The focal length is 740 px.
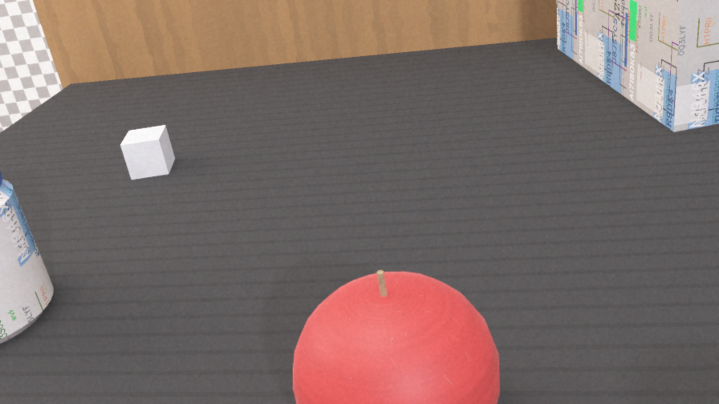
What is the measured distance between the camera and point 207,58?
0.847m

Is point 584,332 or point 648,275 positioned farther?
point 648,275

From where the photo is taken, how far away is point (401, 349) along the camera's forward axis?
0.258 metres

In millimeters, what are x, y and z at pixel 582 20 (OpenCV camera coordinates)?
(200, -163, 664)

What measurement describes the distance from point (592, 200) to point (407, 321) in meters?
0.244

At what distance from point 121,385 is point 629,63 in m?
0.445

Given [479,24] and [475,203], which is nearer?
[475,203]

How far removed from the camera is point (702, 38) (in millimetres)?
506

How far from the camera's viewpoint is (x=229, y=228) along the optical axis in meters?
0.503

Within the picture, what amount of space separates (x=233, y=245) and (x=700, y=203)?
0.956 ft

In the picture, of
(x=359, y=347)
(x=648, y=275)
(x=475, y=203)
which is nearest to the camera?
(x=359, y=347)

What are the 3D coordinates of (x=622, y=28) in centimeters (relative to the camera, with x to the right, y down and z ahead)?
(20.9, -13.8, 58.8)

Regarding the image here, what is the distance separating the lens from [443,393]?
257 millimetres

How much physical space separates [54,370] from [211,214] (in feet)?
0.549

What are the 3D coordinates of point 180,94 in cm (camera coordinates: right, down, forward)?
(-19.1, -11.4, 78.7)

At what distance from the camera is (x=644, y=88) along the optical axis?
0.568m

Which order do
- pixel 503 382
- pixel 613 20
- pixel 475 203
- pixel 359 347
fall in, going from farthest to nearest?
pixel 613 20
pixel 475 203
pixel 503 382
pixel 359 347

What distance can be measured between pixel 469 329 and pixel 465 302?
0.053ft

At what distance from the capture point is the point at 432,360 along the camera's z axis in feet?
0.847

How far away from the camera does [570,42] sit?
70.3 cm

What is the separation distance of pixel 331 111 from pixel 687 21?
1.003 ft

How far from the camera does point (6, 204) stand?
0.408 metres

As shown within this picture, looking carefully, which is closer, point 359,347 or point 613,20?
point 359,347
